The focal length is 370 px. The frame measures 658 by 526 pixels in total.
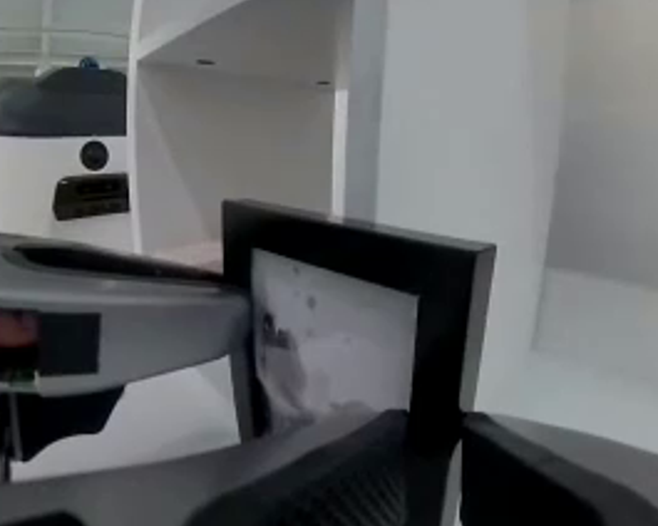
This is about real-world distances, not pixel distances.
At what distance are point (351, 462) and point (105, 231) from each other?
76.6 cm

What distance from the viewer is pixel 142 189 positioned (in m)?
0.315

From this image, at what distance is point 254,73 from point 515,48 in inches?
9.42

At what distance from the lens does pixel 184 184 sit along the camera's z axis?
33.8 cm

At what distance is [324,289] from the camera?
131mm

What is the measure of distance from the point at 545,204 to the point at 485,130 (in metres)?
0.136

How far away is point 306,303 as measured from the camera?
0.450ft

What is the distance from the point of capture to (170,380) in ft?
0.920

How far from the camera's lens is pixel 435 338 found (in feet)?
0.341

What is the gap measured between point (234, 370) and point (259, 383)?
0.55 inches

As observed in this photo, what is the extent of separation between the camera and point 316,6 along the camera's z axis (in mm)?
158

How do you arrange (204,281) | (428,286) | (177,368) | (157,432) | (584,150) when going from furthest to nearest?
1. (584,150)
2. (157,432)
3. (204,281)
4. (177,368)
5. (428,286)

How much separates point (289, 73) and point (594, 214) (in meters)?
0.317

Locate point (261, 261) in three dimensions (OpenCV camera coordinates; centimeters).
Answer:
(-2.6, 0.0, 14.9)

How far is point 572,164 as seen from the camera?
0.972 ft

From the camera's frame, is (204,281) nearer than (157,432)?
Yes

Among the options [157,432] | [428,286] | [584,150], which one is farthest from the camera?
[584,150]

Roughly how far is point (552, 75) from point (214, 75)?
0.287m

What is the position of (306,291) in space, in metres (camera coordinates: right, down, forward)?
(-0.008, 0.010, 0.136)

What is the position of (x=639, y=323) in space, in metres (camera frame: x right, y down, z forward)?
(0.247, 0.055, 0.234)

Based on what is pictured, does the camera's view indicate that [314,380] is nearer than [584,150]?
Yes

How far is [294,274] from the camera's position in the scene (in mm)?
139
